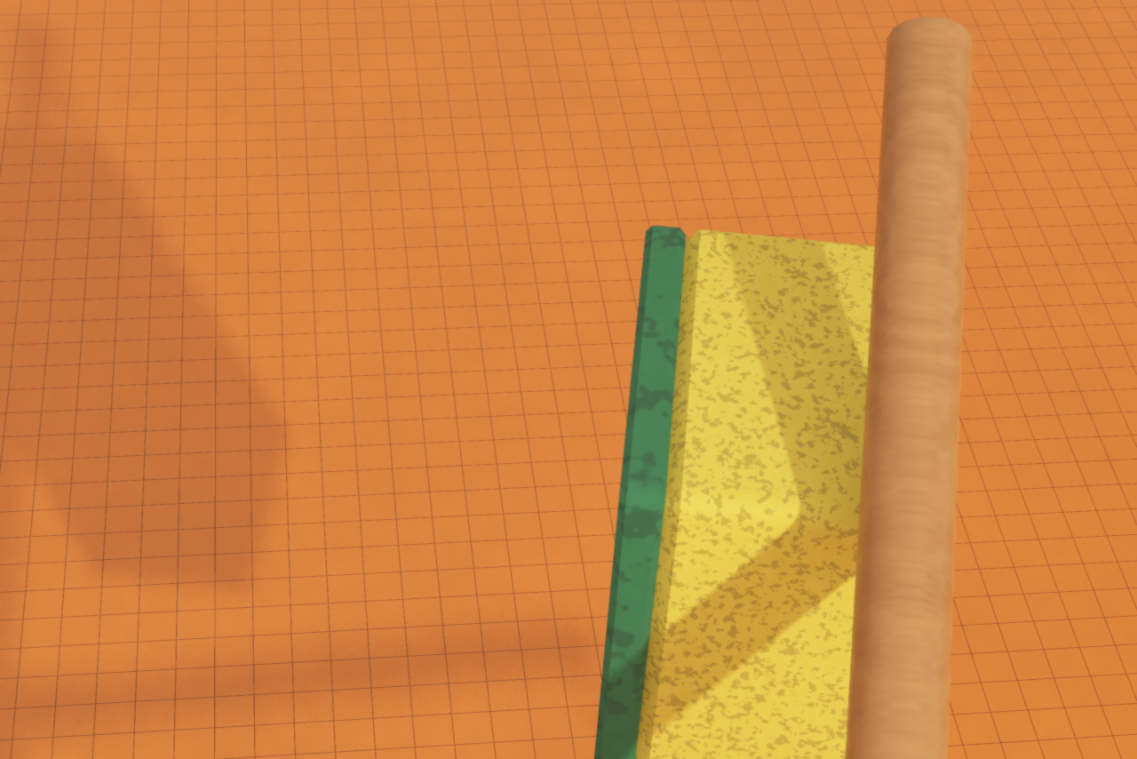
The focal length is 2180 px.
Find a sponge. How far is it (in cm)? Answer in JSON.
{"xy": [738, 500], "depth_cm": 28.0}
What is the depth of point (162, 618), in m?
0.59
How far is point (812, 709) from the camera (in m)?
0.30
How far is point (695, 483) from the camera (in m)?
0.28
